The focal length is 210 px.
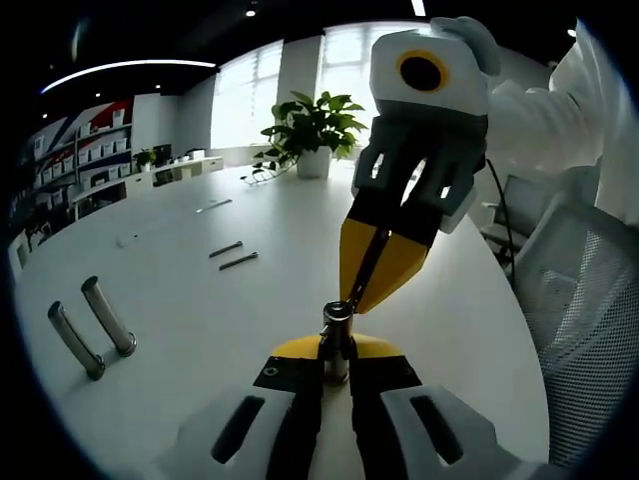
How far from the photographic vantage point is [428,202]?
10.5 cm

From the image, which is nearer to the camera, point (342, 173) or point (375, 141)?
point (375, 141)

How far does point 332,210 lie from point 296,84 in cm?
283.3

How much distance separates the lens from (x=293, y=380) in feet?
0.216

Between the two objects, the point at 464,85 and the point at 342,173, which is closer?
the point at 464,85

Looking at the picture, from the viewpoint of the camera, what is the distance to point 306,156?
28.94 inches

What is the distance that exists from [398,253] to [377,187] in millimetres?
41

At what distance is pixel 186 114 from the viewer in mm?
3416

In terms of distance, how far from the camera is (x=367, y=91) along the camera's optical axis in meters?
2.049

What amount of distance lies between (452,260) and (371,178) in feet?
0.725

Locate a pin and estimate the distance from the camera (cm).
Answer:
(338,328), 9.0 cm

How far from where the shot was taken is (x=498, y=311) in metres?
0.173

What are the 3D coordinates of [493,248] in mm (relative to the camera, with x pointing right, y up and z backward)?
(1753, -45, -1822)

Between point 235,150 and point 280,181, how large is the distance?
129.25 inches

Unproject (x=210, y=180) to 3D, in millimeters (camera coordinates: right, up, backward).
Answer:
(-502, 261, -735)

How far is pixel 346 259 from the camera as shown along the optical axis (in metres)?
0.115

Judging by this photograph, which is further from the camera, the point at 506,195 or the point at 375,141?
the point at 506,195

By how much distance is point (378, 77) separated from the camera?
0.308ft
